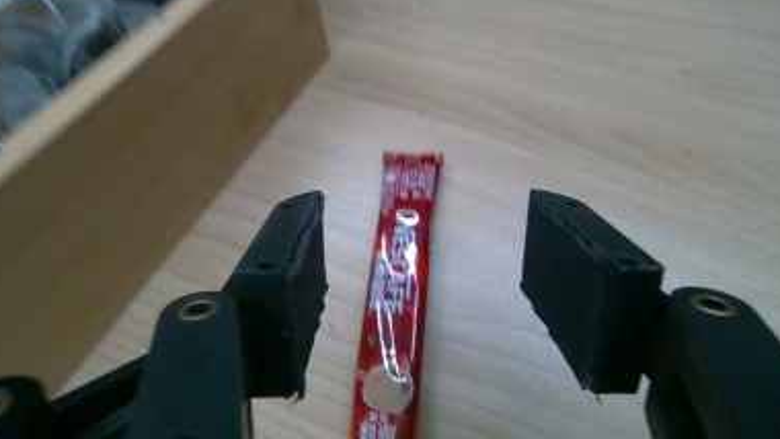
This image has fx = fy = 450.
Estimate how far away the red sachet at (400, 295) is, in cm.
15.8
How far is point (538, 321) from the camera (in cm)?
16.1
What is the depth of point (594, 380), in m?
0.075
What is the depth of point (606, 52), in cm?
23.9
